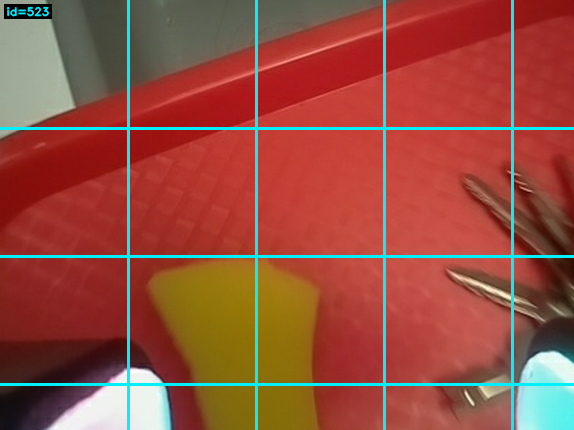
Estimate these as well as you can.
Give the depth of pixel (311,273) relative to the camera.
6.9 in
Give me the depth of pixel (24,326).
6.7 in
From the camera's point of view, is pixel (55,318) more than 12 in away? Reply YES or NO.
NO
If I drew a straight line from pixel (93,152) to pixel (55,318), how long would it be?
2.5 in
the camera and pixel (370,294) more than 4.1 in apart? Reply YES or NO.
YES
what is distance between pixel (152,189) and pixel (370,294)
3.7 in
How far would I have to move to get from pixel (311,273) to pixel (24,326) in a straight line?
4.3 in
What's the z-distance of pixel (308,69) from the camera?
7.1 in
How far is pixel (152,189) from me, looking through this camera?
7.2 in
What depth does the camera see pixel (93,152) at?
7.0 in
